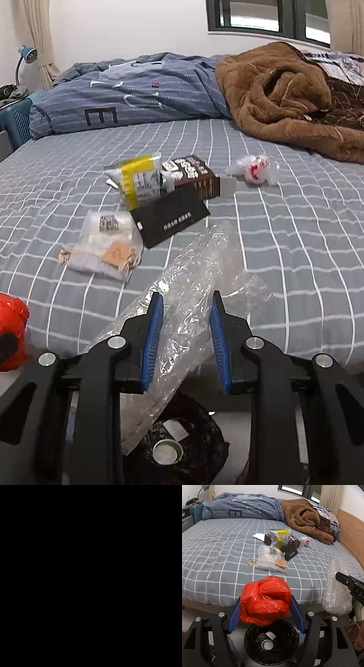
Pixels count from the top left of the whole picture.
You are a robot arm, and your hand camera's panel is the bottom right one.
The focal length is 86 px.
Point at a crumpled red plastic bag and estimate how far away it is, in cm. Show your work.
Pixel: (265, 601)
Opposite edges: (240, 600), (291, 600)
Apparent span = 291 − 240 = 51 px
True span ≈ 6.2 cm
Distance from the camera = focal length × true span / apparent span = 86 × 6.2 / 51 = 10.5 cm
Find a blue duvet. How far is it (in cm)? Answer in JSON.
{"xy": [244, 507], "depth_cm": 65.7}
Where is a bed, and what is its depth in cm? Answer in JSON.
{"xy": [210, 563], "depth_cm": 25.6}
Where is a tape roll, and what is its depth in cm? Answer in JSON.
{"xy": [267, 644], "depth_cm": 47.0}
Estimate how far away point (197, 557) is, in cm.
25.8
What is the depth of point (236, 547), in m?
0.328
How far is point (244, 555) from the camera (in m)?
0.307
